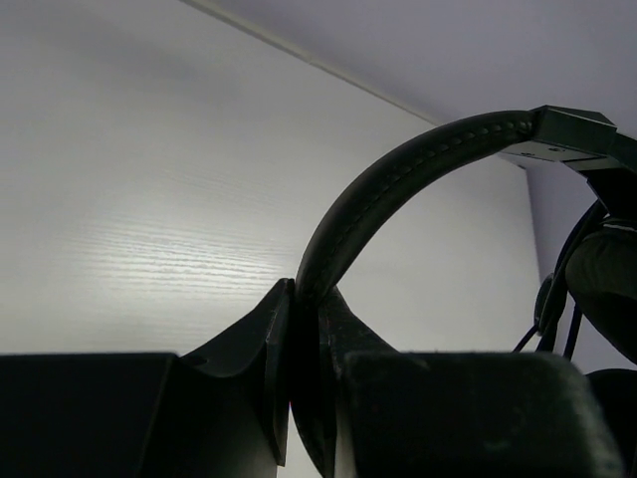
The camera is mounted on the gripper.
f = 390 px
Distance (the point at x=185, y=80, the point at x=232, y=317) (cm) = 23.4
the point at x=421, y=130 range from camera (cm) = 60.1
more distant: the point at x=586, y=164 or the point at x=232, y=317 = point at x=232, y=317
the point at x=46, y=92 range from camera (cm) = 30.3
